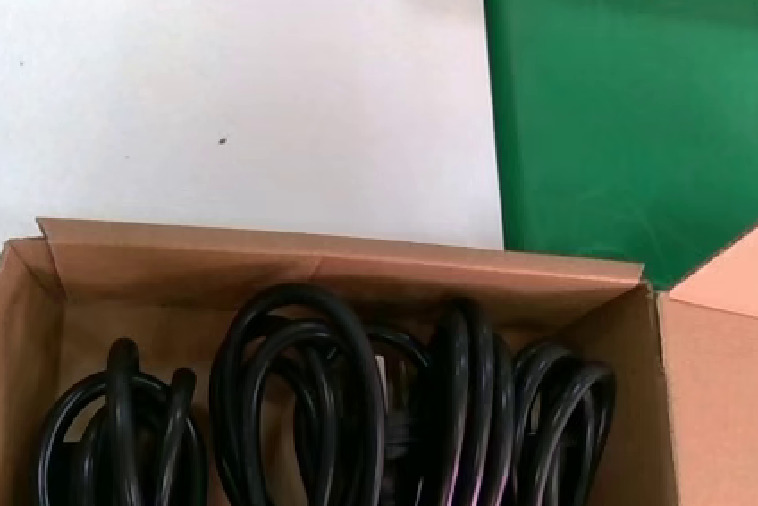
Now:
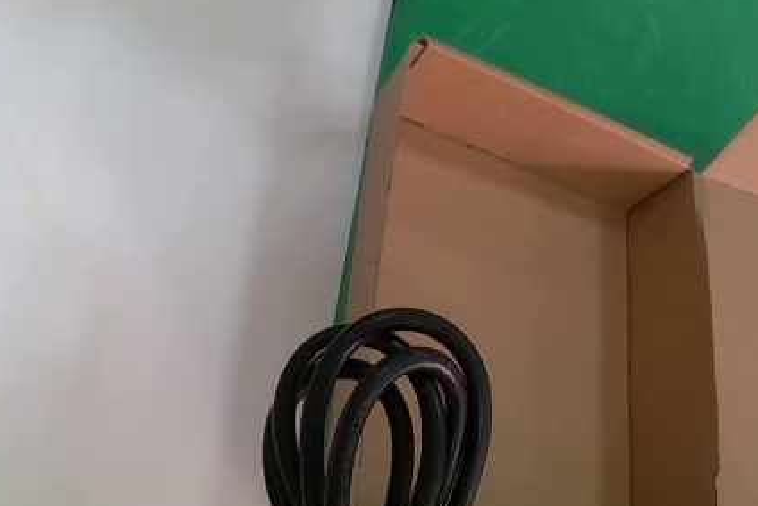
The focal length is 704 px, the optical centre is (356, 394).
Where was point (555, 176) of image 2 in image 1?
out of view
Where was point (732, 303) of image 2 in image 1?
out of view
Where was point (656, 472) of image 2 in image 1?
out of view
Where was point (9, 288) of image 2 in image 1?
out of view
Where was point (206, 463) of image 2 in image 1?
out of view
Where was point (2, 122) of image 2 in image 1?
out of view
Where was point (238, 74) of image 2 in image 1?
out of view
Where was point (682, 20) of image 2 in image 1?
out of view
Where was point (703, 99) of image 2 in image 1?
out of view
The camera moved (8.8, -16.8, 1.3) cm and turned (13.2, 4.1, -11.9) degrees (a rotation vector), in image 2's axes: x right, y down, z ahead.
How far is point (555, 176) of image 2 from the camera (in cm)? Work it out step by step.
Same point in image 1: out of view, so can't triangulate
Estimated depth ≈ 40.1 cm
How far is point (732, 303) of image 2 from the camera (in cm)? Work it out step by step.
Same point in image 1: out of view, so can't triangulate
Estimated depth ≈ 36.4 cm
